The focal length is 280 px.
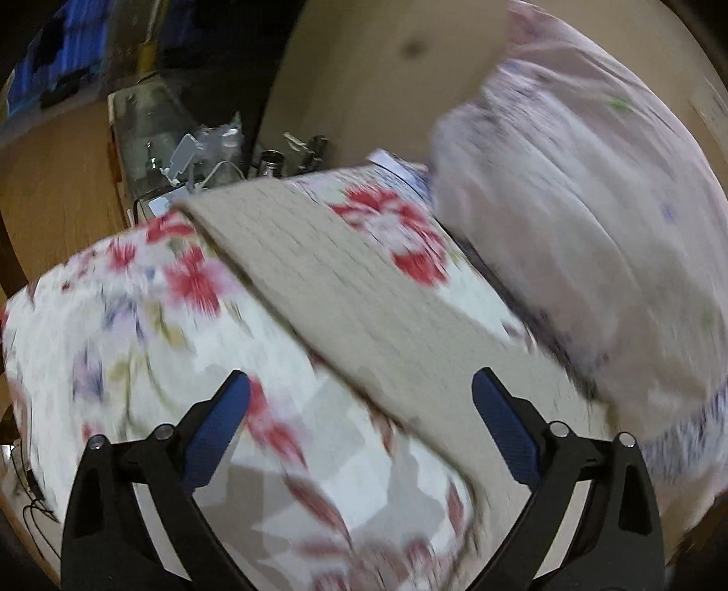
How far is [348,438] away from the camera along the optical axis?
13.2cm

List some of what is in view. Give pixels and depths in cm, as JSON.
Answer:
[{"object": "beige wall", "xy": [387, 68], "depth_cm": 35.5}, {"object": "grey-beige knit garment", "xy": [360, 291], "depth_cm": 18.6}]

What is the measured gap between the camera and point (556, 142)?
0.176 m

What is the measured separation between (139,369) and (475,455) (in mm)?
203

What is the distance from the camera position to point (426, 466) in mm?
138

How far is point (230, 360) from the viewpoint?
128 millimetres

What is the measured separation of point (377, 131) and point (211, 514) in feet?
1.763

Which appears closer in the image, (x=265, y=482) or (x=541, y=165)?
(x=265, y=482)

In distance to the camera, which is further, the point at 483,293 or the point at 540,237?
the point at 483,293

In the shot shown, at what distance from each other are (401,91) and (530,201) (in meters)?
0.320

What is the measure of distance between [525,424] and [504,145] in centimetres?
24.0

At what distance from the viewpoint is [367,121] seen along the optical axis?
0.436 metres

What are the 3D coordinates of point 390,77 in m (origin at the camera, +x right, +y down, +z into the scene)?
(0.045, -0.374, 0.361)

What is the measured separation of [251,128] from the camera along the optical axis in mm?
386

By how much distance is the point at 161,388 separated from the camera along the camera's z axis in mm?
102

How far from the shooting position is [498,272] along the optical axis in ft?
0.795

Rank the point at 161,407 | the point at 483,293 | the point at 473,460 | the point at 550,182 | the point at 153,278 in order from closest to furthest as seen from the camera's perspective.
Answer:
the point at 161,407
the point at 153,278
the point at 473,460
the point at 550,182
the point at 483,293

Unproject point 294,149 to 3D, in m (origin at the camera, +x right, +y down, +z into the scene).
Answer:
(-0.158, -0.345, 0.565)
